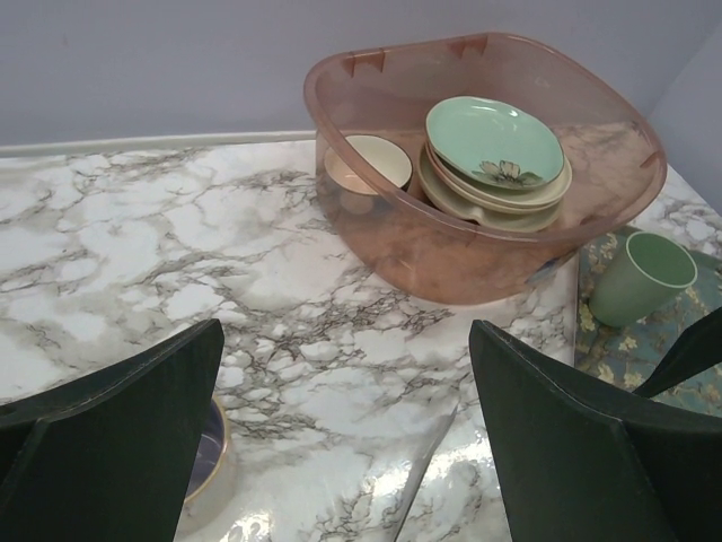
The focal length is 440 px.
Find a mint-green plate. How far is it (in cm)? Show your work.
Position in the image: (490, 140)
Endpoints: (426, 120), (562, 166)
Size in the image = √((562 − 426)² + (166 − 120)²) = 144 px
Physical size ≈ 19.4 cm
Distance = focal length × physical size / size in the image = 440 × 19.4 / 144 = 59.3 cm
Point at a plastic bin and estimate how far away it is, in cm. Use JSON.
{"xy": [442, 259], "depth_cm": 43.3}
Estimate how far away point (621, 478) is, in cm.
6.3
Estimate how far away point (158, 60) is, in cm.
53.4
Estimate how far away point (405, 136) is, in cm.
67.5
